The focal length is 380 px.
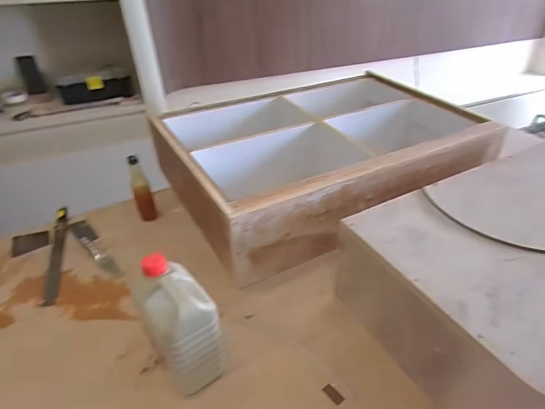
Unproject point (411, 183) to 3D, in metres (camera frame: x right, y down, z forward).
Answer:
(0.394, -0.059, 1.054)

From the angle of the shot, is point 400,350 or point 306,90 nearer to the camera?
point 400,350

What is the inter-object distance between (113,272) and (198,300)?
47.7 cm

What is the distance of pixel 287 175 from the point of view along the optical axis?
4.765ft

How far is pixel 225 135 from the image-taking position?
1551 millimetres

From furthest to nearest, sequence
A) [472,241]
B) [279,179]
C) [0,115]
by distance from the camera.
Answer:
[0,115], [279,179], [472,241]

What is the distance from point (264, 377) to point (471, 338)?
1.402 feet

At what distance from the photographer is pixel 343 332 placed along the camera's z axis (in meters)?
0.84

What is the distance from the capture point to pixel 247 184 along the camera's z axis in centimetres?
148.3

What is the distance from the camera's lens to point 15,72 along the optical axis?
184.2cm

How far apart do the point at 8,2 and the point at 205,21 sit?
826mm

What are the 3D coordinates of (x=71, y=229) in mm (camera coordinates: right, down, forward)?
(-593, 78, 1176)

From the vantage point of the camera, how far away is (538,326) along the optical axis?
1.790 ft

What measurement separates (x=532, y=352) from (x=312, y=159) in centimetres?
99.7

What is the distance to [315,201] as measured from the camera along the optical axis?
921 millimetres

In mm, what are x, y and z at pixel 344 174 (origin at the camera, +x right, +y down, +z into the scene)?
(191, -79, 996)

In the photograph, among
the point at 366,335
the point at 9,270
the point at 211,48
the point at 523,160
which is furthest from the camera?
the point at 211,48

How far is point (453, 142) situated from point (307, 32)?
159.4 centimetres

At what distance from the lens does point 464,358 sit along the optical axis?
1.942 feet

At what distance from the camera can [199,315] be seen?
2.149ft

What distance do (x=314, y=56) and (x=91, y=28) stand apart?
4.197 ft

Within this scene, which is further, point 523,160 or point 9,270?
point 9,270

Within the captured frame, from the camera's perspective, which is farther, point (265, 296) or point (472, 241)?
point (265, 296)
